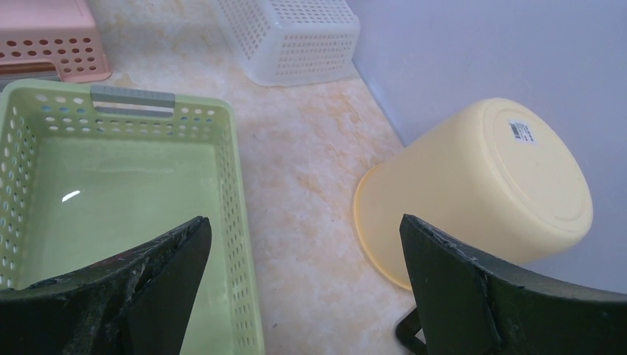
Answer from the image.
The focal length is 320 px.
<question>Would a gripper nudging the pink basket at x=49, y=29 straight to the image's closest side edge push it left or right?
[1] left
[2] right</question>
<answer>[1] left</answer>
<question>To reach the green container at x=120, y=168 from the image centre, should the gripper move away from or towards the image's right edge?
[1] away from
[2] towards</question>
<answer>[1] away from</answer>
